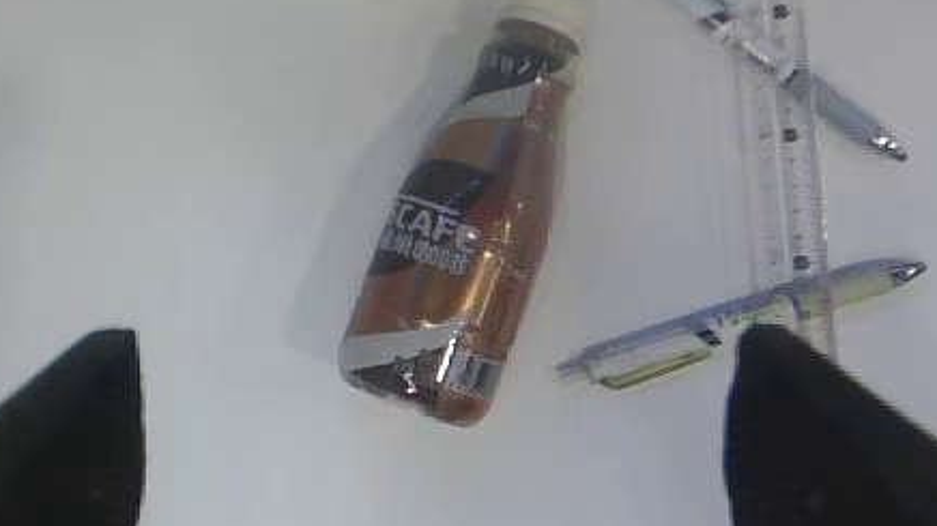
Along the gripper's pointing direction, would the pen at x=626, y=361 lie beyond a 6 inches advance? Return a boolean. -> true
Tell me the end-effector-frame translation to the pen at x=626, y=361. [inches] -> 3.0 inches to the right, 6.3 inches down, 9.8 inches forward
